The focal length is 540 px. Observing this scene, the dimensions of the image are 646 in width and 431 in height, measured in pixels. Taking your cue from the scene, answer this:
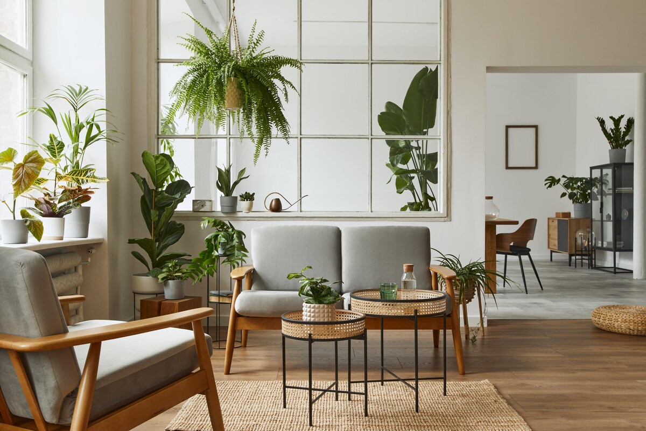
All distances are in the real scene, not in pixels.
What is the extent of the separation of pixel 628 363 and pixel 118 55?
162 inches

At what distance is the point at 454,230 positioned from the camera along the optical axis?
449 centimetres

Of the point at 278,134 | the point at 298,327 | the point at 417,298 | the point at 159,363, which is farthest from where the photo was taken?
the point at 278,134

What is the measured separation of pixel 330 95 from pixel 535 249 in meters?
7.07

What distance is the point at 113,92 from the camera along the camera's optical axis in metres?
4.03

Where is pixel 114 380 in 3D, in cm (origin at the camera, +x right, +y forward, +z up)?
(-64, 169, -51)

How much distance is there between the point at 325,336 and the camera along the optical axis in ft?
7.82

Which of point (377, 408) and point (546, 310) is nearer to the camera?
point (377, 408)

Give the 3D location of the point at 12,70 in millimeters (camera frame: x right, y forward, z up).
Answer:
(-2040, 3582, 950)

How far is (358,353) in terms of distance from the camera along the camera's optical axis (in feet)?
11.9

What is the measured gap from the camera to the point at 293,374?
311 centimetres

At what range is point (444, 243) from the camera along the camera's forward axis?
14.8ft

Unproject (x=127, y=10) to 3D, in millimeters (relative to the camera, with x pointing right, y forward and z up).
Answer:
(-1556, 4332, 1629)

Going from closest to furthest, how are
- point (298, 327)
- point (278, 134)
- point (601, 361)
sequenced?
1. point (298, 327)
2. point (601, 361)
3. point (278, 134)

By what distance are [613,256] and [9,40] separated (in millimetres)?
8323

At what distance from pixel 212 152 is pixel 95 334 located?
3116mm

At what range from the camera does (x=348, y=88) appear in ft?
15.1

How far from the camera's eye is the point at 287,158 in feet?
15.0

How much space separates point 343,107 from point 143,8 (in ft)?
5.95

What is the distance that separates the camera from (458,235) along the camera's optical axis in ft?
14.7

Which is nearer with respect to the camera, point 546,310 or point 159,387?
point 159,387

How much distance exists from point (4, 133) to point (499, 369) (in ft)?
11.2
